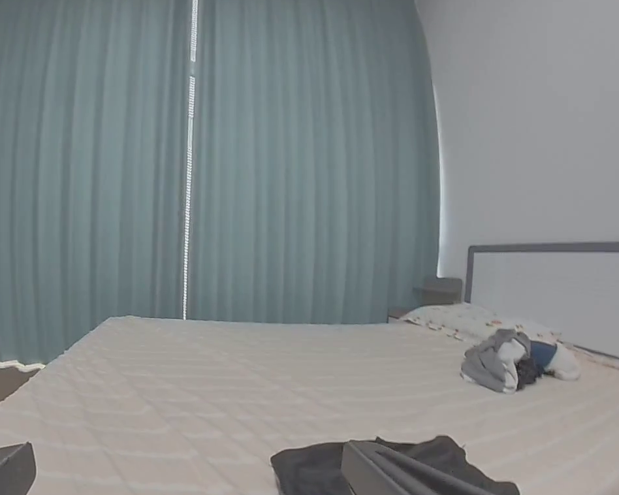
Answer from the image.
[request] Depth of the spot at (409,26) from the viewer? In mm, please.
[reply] The spot at (409,26) lies at roughly 2422 millimeters from the camera.
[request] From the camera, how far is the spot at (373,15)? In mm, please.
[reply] From where the picture was taken, the spot at (373,15) is about 2340 millimeters away.
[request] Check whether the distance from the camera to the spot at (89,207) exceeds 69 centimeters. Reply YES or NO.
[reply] YES
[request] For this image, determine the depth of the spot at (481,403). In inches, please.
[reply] The depth of the spot at (481,403) is 30.8 inches.
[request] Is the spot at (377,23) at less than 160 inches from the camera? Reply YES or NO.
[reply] YES
